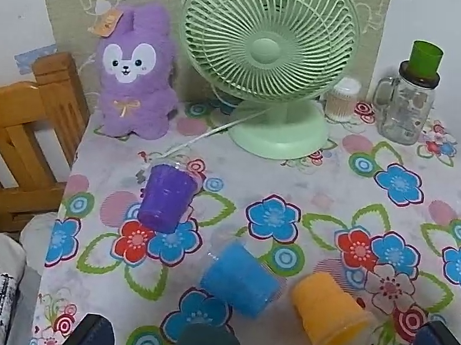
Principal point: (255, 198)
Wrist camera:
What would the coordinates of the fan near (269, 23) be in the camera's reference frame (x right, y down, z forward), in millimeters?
(8, -208, 356)
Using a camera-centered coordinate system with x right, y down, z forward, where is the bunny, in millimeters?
(-198, -244, 504)
